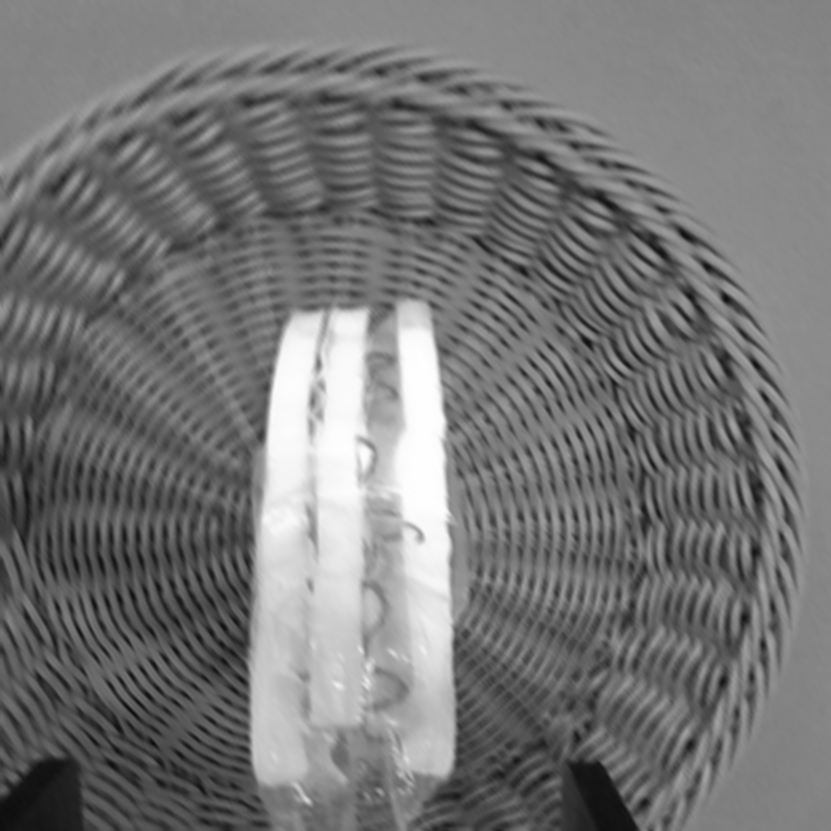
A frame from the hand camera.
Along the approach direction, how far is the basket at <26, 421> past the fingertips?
The approach depth from the fingertips to the basket at <26, 421> is about 128 mm.

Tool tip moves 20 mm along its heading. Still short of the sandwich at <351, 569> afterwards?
Yes.

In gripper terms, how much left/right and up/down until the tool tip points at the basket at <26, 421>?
Centering the claw on the basket at <26, 421> means moving it 111 mm to the left and 64 mm up.

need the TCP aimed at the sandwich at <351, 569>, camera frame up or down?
From the wrist cam's viewpoint, getting the tool on the sandwich at <351, 569> means going up.

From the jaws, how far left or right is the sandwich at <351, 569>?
Taken left-right from the claw, the sandwich at <351, 569> is located 4 mm to the right.

